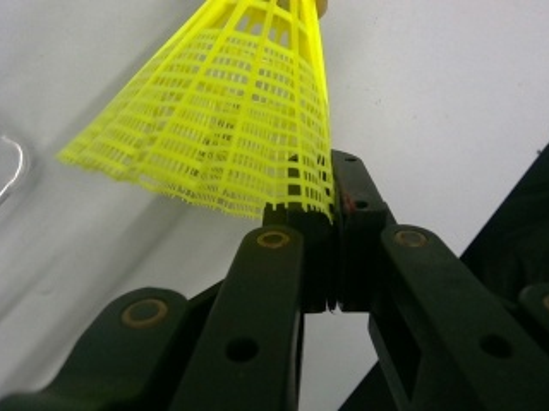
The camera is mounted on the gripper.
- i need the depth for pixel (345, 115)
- Estimated at 0.136 m.
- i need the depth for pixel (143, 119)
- Estimated at 0.089 m.
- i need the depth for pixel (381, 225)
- Estimated at 0.085 m.
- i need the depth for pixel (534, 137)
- Estimated at 0.153 m.
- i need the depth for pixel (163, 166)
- Estimated at 0.088 m.
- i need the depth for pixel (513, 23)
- Estimated at 0.145 m.
